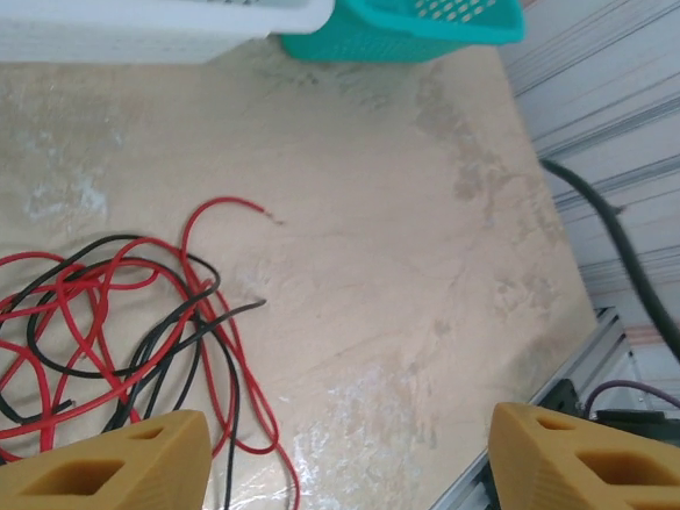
What's the 3D distance the spot at pixel x=512, y=5 to the spot at pixel x=184, y=21?
A. 224 mm
B. 366 mm
=> B.
What depth does the camera see the spot at pixel x=260, y=62 at?
A. 187 mm
B. 367 mm
=> B.
I'd like to know the distance between the spot at pixel x=620, y=291 and the spot at pixel x=241, y=138.
A. 64 mm
B. 612 mm
C. 289 mm
D. 136 mm
=> B.
Is the spot at pixel x=184, y=21 nearer the camera than the spot at pixel x=655, y=459, or is it the reverse?
A. the spot at pixel x=655, y=459
B. the spot at pixel x=184, y=21
=> A.
Depth reading at the spot at pixel x=512, y=5?
A. 446 mm
B. 305 mm
=> A.
I want to know how far the spot at pixel x=241, y=138 is from the camera.
A. 483 mm
B. 338 mm
=> B.
